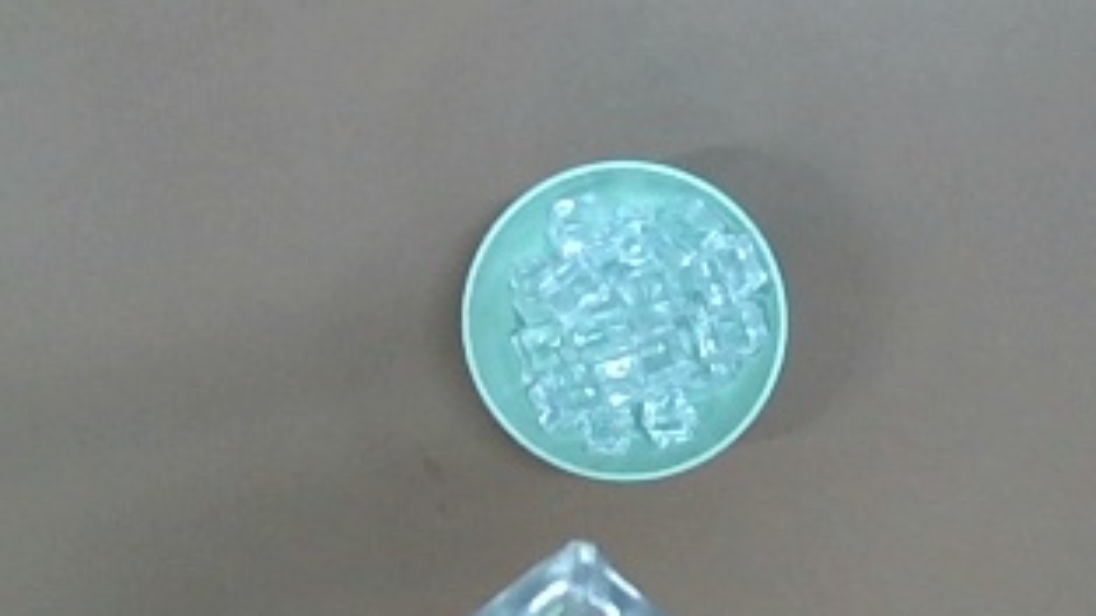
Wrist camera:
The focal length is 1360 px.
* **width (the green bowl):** 137 millimeters
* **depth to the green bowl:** 580 millimeters
